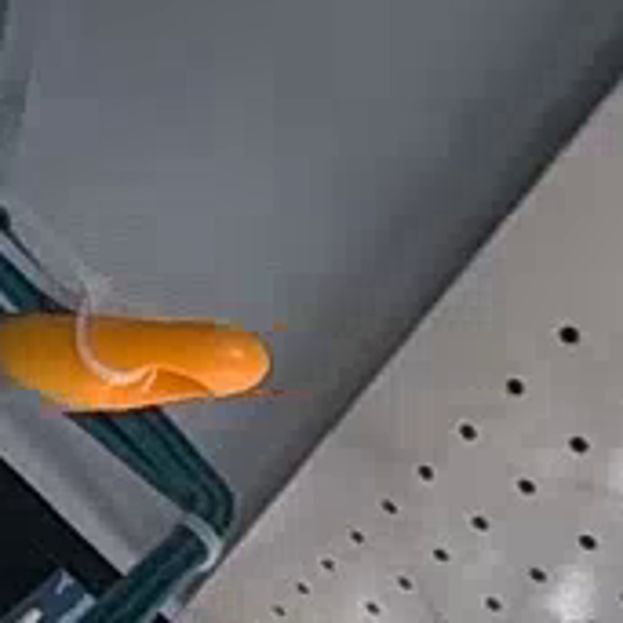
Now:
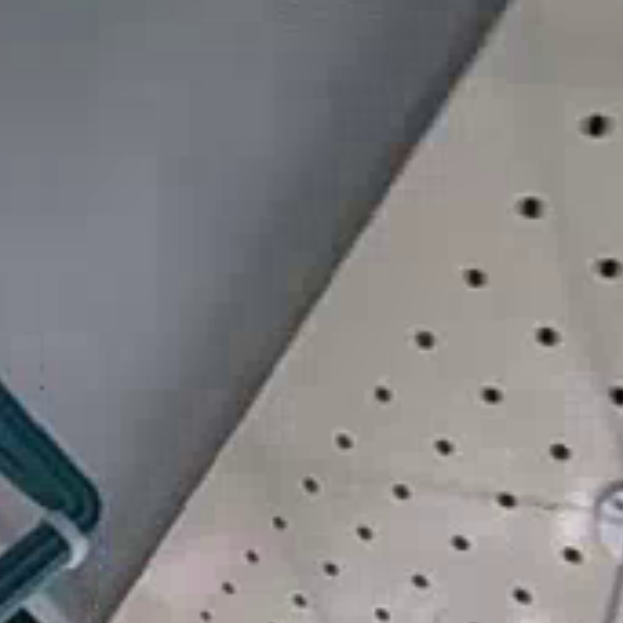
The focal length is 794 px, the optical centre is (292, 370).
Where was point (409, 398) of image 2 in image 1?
[545, 394]
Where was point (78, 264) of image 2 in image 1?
[180, 229]
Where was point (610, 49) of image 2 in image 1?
out of view
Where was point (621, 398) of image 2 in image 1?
out of view
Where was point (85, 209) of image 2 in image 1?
[191, 173]
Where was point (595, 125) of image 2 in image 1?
out of view
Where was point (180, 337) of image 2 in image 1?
[286, 309]
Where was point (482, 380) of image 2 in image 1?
out of view
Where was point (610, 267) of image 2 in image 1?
out of view
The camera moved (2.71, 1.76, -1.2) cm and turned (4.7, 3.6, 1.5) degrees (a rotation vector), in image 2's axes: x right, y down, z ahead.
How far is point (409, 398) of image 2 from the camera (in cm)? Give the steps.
In image 1: (545, 394)
Lens distortion: small
Without the rotation = (545, 394) rotated by (-4.7, -3.6, -1.5) degrees = (494, 453)
Shift in x = 494 - 409 = 85 px
Pixels from centre = 494 - 292 = 202 px
Depth = (focal length * move right - pixels from centre * move ahead) / shift = (794 * 2.71 - 202 * (-1.2)) / 85 = (2151.74 - (-242.4)) / 85 = 2394.14 / 85 = 28.2 cm
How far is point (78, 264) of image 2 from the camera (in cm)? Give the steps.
In image 1: (180, 229)
Lens distortion: small
Without the rotation = (180, 229) rotated by (-4.7, -3.6, -1.5) degrees = (127, 298)
Shift in x = 127 - 78 = 49 px
Pixels from centre = 127 - 292 = -165 px
Depth = (focal length * move right - pixels from centre * move ahead) / shift = (794 * 2.71 - (-165) * (-1.2)) / 49 = (2151.74 - 198) / 49 = 1953.74 / 49 = 39.9 cm
